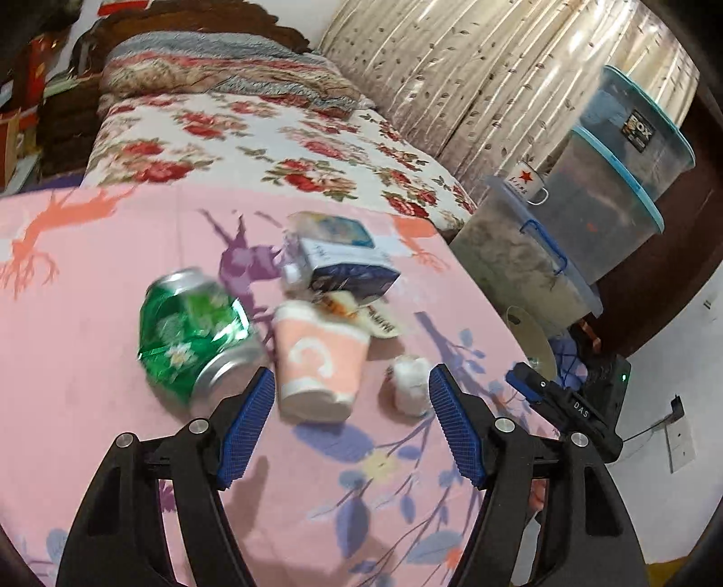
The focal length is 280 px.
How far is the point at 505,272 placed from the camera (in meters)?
0.661

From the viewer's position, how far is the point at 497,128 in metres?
1.030

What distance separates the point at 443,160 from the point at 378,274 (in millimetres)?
1332

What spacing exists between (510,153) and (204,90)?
1412 millimetres

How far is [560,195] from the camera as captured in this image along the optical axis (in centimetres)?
54.4

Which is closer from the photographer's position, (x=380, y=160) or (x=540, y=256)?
(x=540, y=256)

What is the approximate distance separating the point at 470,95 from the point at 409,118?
41.7 cm

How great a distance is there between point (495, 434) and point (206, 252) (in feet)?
0.984

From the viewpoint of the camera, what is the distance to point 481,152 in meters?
1.146

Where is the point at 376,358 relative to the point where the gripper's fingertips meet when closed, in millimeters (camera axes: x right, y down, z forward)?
(23, 23, 157)

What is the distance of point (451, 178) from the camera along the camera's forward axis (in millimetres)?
1230

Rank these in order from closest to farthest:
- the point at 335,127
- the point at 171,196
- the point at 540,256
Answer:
1. the point at 171,196
2. the point at 540,256
3. the point at 335,127

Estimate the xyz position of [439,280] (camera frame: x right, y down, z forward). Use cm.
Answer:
(15.0, -4.1, 47.6)

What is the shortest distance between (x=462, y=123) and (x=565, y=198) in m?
0.900

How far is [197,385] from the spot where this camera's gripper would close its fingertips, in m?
0.093

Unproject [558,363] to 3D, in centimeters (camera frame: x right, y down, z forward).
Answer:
(72.4, 21.4, 77.3)

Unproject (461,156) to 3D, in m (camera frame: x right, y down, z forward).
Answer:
(0.559, -0.773, 1.235)

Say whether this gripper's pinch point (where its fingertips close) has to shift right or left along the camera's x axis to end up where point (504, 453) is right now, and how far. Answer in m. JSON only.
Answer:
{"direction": "right", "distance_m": 0.044}

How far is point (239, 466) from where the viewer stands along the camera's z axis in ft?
0.239

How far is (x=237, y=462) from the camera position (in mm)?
72

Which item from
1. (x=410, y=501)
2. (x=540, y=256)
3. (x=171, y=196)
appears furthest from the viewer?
(x=540, y=256)

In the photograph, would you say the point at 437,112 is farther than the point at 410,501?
Yes

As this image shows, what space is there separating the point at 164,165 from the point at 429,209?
0.792 metres

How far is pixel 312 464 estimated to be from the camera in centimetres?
18.7

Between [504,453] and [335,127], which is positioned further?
[335,127]

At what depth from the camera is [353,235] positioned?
0.359 meters

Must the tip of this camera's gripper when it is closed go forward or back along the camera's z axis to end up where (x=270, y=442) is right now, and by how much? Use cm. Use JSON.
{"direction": "forward", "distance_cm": 5.3}
